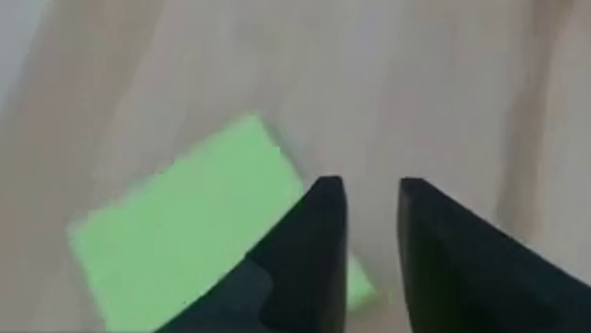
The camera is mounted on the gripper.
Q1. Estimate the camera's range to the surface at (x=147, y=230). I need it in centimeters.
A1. About 21.0 cm.

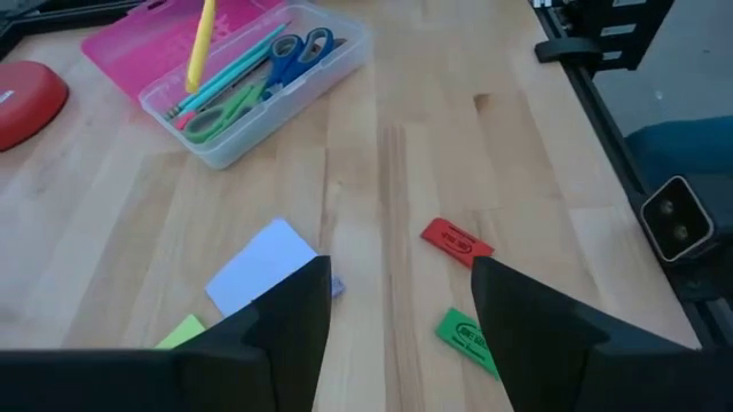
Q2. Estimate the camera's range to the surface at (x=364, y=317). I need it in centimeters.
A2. About 24.6 cm.

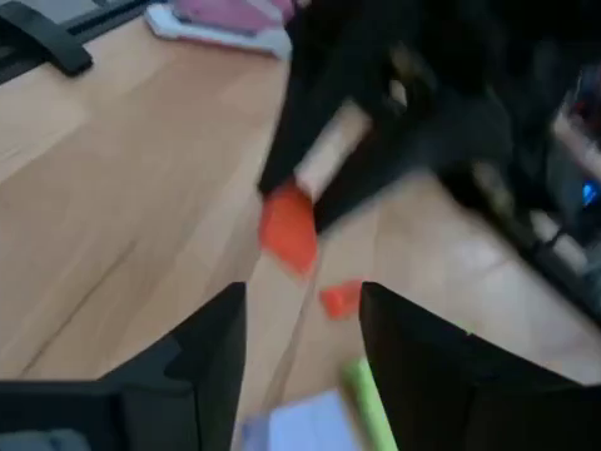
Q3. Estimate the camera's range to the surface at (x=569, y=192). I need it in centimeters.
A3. About 17.8 cm.

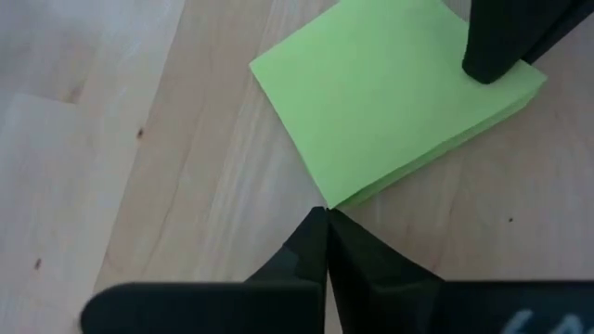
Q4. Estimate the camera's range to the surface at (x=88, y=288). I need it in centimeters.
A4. About 13.9 cm.

